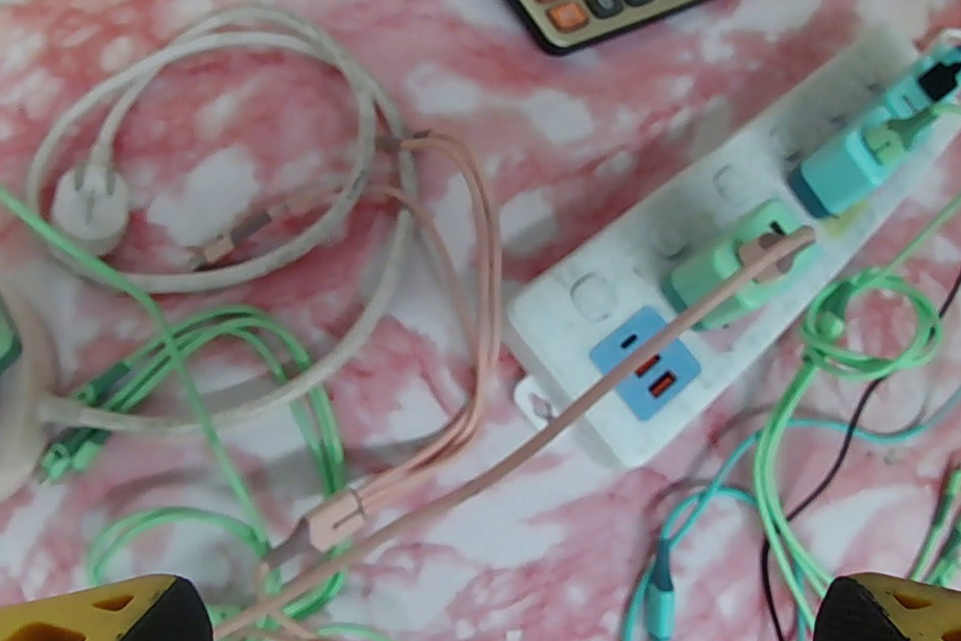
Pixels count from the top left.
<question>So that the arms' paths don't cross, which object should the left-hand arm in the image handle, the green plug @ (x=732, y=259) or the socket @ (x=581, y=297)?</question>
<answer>the socket</answer>
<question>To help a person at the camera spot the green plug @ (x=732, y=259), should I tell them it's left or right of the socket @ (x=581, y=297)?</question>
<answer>right</answer>
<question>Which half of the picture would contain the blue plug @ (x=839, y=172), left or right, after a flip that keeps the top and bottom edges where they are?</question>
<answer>left</answer>
